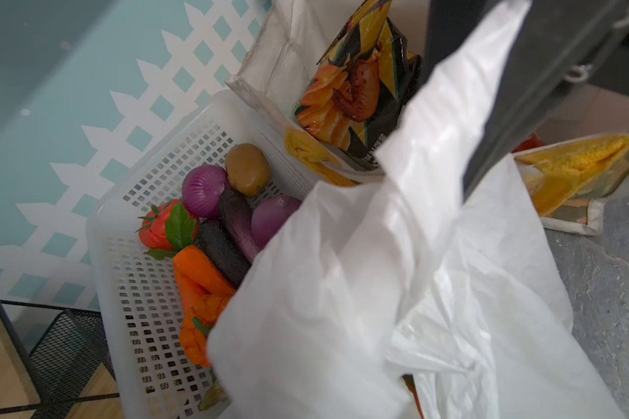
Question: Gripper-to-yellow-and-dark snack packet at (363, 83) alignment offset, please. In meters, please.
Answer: right by 0.017 m and up by 0.053 m

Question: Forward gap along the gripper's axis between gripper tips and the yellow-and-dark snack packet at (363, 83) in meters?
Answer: 0.202 m

